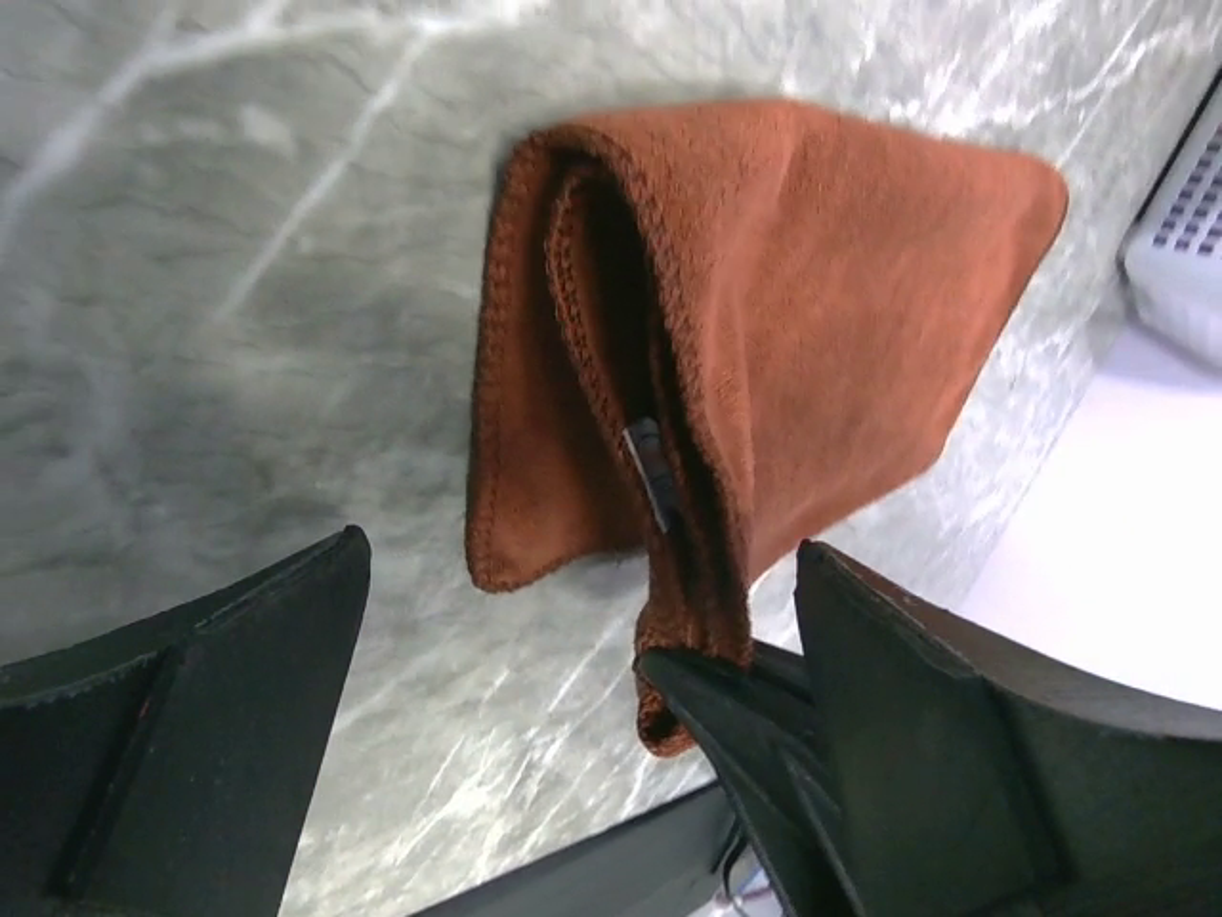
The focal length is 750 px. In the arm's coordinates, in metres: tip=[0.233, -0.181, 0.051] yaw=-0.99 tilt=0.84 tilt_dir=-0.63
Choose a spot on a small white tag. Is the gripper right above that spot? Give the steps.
Small white tag: at (642, 434)
Where the gripper would land: (455, 466)
Error right in the picture ≈ 0.030 m
Error up in the picture ≈ 0.010 m
Picture right, in the arm's axes = (cos(yaw), sin(yaw)) = (cos(-0.99), sin(-0.99)) = (0.549, -0.836)
Picture up, in the arm's axes = (-sin(yaw), cos(yaw)) = (0.836, 0.549)
Move = error right · picture right + error up · picture up = 0.030 · (0.549, -0.836) + 0.010 · (0.836, 0.549) = (0.025, -0.020) m
New position = tip + move = (0.233, -0.181) + (0.025, -0.020) = (0.258, -0.201) m
Length of the move = √(0.025² + (-0.020)²) = 0.032 m
Lined up (within 0.02 m)? 0.032 ≥ 0.02, so no
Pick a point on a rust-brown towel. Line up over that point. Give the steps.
Rust-brown towel: at (770, 287)
Where the gripper would land: (455, 466)
Error right in the picture ≈ 0.094 m
Error up in the picture ≈ 0.022 m
Picture right, in the arm's axes = (cos(yaw), sin(yaw)) = (cos(-0.99), sin(-0.99)) = (0.549, -0.836)
Picture up, in the arm's axes = (-sin(yaw), cos(yaw)) = (0.836, 0.549)
Move = error right · picture right + error up · picture up = 0.094 · (0.549, -0.836) + 0.022 · (0.836, 0.549) = (0.070, -0.067) m
New position = tip + move = (0.233, -0.181) + (0.070, -0.067) = (0.303, -0.248) m
Length of the move = √(0.070² + (-0.067)²) = 0.097 m
Lined up before the move (within 0.02 m)? 0.097 ≥ 0.02, so no
